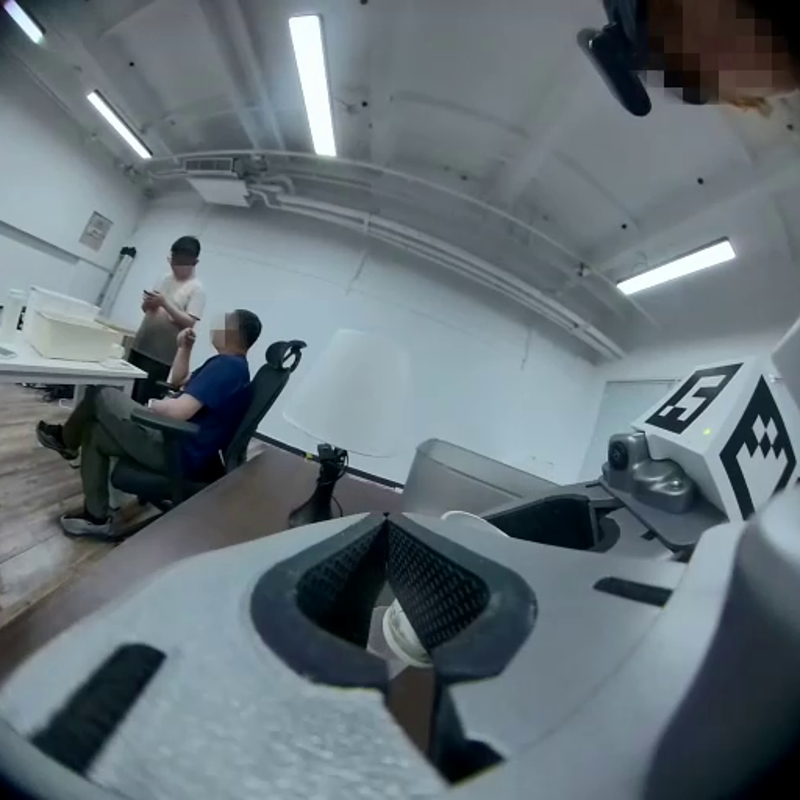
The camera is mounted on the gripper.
the white shade at (349, 400) broader than 80 millimeters
Answer yes or no.
Yes.
Say the depth of the white shade at (349, 400). In mm, please.
321 millimeters.
